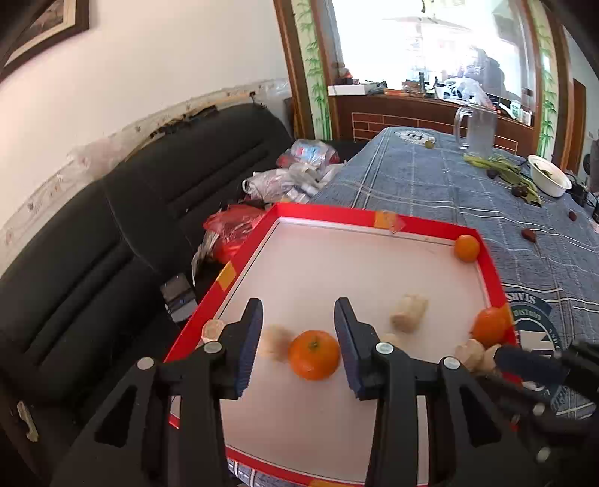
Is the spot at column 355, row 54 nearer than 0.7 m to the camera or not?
No
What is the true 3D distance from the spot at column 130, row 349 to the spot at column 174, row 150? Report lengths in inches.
Looks like 28.8 in.
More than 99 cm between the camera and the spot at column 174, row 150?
No
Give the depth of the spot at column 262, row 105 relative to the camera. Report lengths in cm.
Depth: 106.5 cm.
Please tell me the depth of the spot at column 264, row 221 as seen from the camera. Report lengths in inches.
About 10.4 in from the camera.
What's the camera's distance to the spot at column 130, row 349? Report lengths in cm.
Maybe 53.4 cm.
